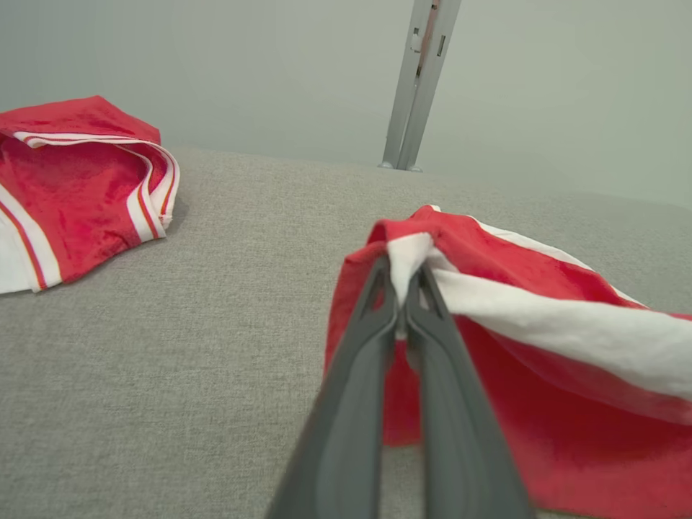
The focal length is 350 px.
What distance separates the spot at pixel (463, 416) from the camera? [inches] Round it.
2
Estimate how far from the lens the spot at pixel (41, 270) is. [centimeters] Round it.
24
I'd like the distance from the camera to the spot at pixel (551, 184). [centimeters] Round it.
81
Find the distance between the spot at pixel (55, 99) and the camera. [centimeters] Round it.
64
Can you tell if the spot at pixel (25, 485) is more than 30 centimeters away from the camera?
no
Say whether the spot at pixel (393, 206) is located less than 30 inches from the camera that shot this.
yes
